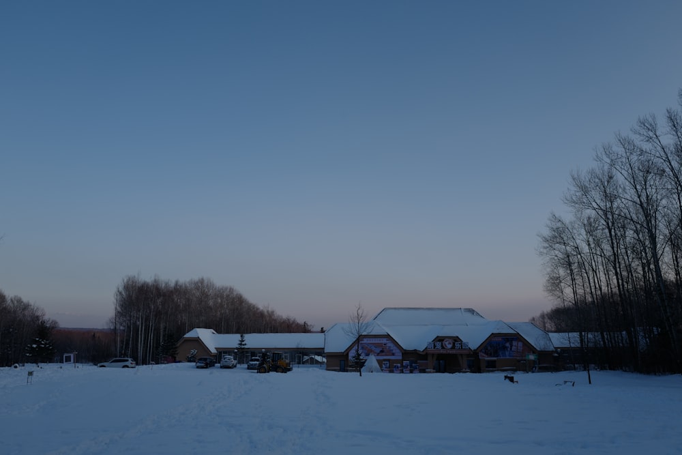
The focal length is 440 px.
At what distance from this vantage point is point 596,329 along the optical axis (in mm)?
44750

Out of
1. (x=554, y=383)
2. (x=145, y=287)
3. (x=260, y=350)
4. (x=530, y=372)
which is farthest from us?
(x=145, y=287)

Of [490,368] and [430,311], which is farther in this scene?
[430,311]

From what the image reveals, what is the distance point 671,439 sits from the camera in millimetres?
12148

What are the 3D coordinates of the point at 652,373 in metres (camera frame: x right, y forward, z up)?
(23.15, 32.94, -10.85)

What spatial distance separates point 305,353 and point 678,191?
166ft

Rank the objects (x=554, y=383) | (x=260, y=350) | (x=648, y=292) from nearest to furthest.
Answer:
(x=554, y=383), (x=648, y=292), (x=260, y=350)

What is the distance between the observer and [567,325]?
59.5m

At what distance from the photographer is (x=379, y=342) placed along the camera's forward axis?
52688 mm

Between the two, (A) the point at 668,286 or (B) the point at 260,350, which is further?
(B) the point at 260,350

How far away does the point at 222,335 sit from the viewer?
65000mm

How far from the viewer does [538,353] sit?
52.4 m

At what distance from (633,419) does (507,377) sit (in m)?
19.1

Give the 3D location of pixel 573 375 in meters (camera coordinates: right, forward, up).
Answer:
(18.87, 36.00, -12.03)

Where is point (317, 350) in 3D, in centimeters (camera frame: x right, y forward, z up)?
(-339, 6381, -1778)

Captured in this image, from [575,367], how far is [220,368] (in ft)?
135

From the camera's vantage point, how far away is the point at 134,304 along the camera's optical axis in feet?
247

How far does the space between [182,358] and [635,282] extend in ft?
179

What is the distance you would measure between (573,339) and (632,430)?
49848mm

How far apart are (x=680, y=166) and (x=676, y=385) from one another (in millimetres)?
13543

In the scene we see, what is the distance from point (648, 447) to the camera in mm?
11422

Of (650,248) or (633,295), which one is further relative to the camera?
(633,295)

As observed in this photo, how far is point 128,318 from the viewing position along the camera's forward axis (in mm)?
76500
